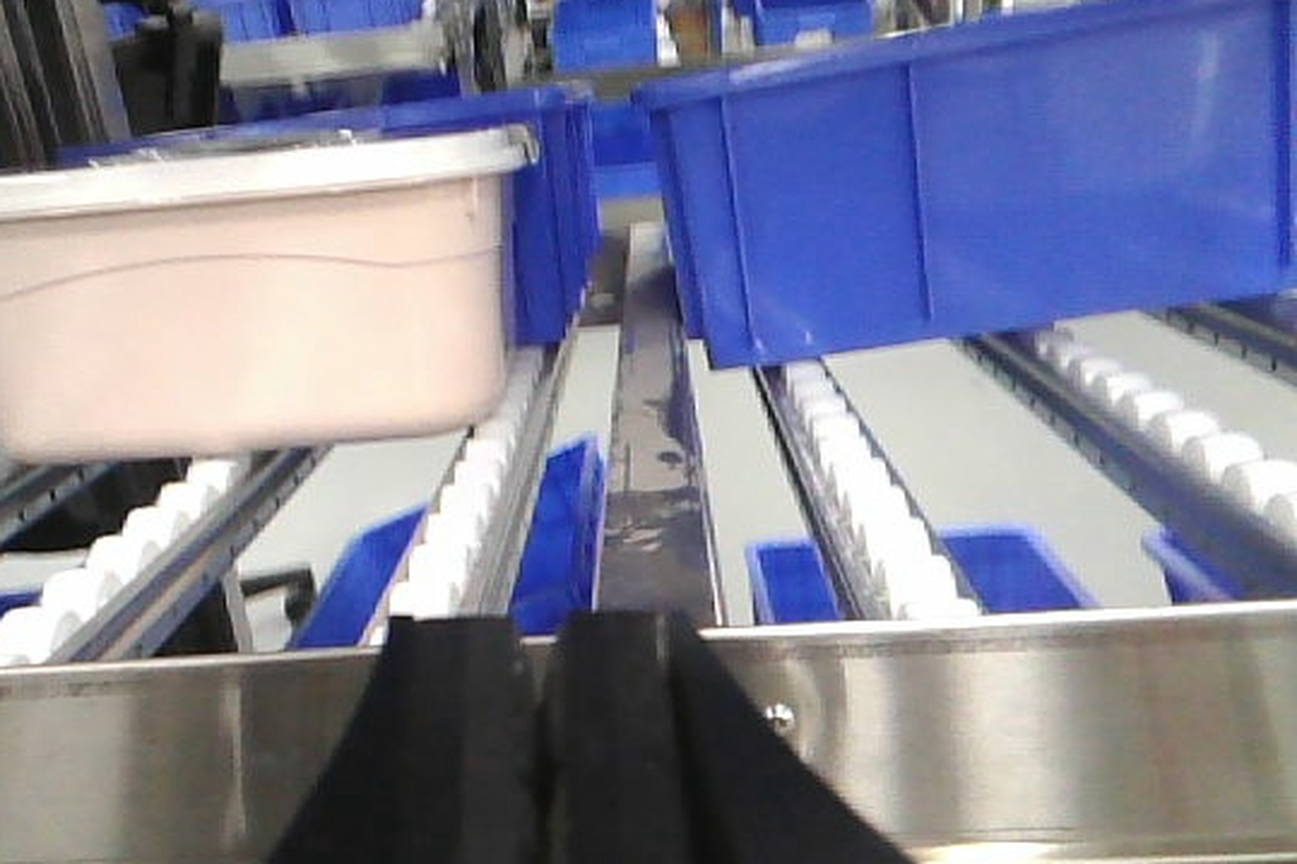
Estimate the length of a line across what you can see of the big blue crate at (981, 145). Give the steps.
Physical span ≈ 17.0 cm
Opposite edges: (964, 27), (1008, 329)
Apparent span = sqrt((1008 - 964)^2 + (329 - 27)^2) = 305 px
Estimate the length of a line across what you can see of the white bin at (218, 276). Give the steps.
Physical span ≈ 14.8 cm
Opposite edges: (208, 155), (233, 450)
Apparent span = sqrt((233 - 208)^2 + (450 - 155)^2) = 296 px
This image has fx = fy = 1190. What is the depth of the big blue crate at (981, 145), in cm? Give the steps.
Depth = focal length * physical span / apparent span = 1190 * 17.0 / 305 = 66.3 cm
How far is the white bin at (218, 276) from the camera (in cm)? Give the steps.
Depth = focal length * physical span / apparent span = 1190 * 14.8 / 296 = 59.5 cm
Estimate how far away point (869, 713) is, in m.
0.318
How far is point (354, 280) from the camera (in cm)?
55.9
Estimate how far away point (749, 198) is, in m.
0.659
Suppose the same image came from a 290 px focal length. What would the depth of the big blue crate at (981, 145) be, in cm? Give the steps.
Depth = focal length * physical span / apparent span = 290 * 17.0 / 305 = 16.2 cm
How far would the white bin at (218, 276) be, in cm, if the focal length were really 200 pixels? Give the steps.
Depth = focal length * physical span / apparent span = 200 * 14.8 / 296 = 10.0 cm
